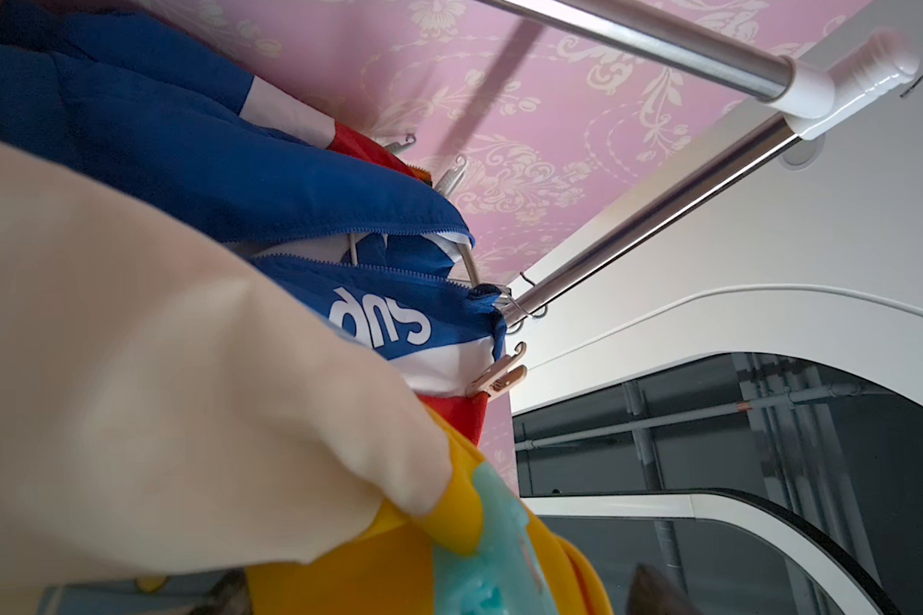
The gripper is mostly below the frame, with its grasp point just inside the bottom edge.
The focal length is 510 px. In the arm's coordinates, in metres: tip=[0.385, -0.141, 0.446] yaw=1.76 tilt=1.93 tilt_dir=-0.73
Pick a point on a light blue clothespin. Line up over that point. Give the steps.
Light blue clothespin: pixel (495, 610)
Where the gripper would land: (443, 590)
Gap right in the image ≈ 0.003 m
Gap up in the image ≈ 0.004 m
Image right, in the arm's axes = (cos(yaw), sin(yaw)) = (cos(1.76), sin(1.76)) = (-0.188, 0.982)
Image up, in the arm's axes = (-sin(yaw), cos(yaw)) = (-0.982, -0.188)
Move = gap right × image right + gap up × image up = 0.003 × (-0.188, 0.982) + 0.004 × (-0.982, -0.188) = (-0.004, 0.002) m
Target = tip + move = (0.385, -0.141) + (-0.004, 0.002) = (0.381, -0.139) m
Distance to move = √((-0.004)² + 0.002²) = 0.004 m
Lined up to begin with (within 0.02 m)? 0.004 < 0.02, so yes
